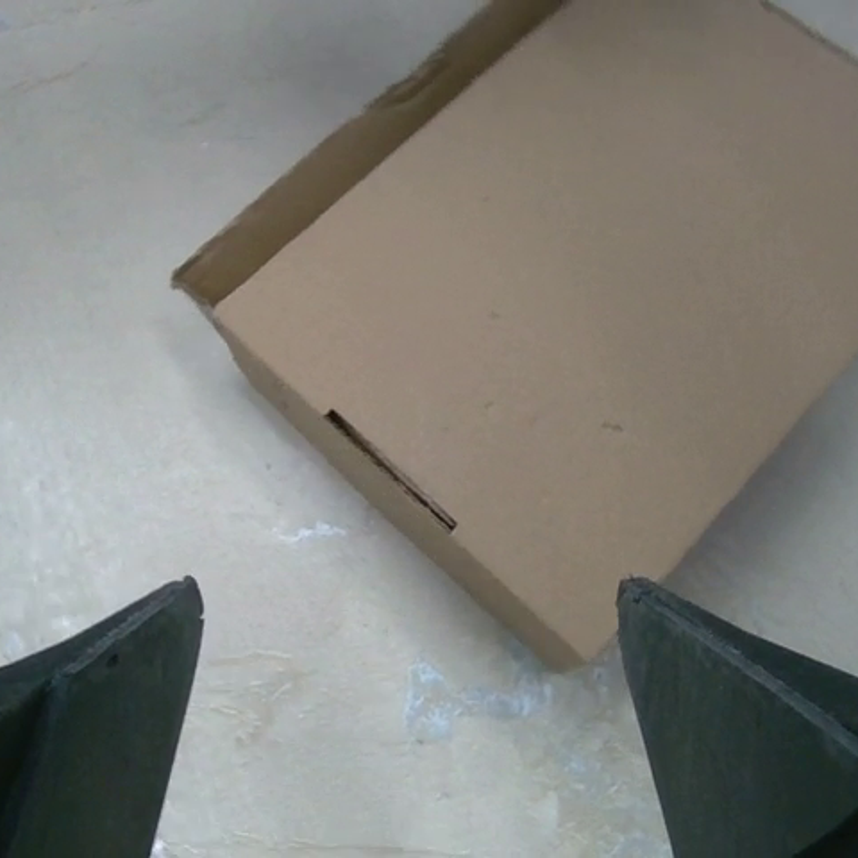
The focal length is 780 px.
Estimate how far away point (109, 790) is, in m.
0.103
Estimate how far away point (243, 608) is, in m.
0.311
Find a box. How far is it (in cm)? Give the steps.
Location: (549, 290)
Edges: (408, 79), (793, 423)
Apparent size = √((793 − 408)² + (423 − 79)²) = 516 px
Actual size ≈ 20.2 cm
Depth = focal length × actual size / apparent size = 780 × 20.2 / 516 = 30.5 cm
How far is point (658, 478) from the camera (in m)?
0.258
